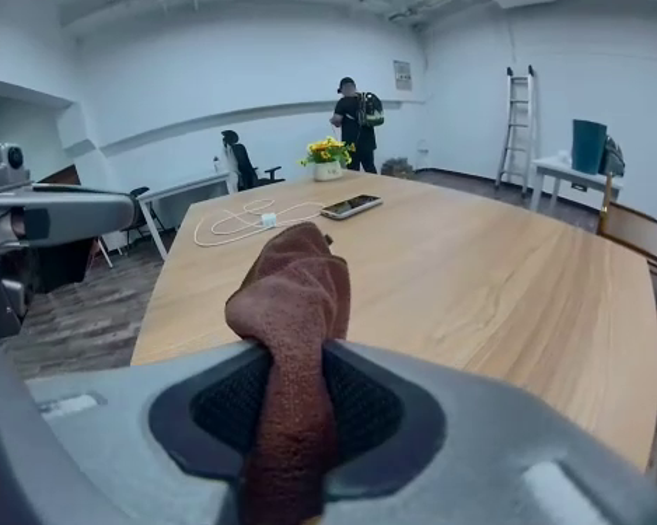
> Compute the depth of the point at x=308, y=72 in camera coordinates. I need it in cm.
229.7 centimetres.
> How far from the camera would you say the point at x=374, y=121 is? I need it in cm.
214.8 centimetres.
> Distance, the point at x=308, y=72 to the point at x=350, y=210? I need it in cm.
317.2 centimetres.
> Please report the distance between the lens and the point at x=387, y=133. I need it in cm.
334.8 centimetres.
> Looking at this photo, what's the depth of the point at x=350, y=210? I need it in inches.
18.7 inches.
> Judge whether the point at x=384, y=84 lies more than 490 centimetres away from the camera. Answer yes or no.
No.
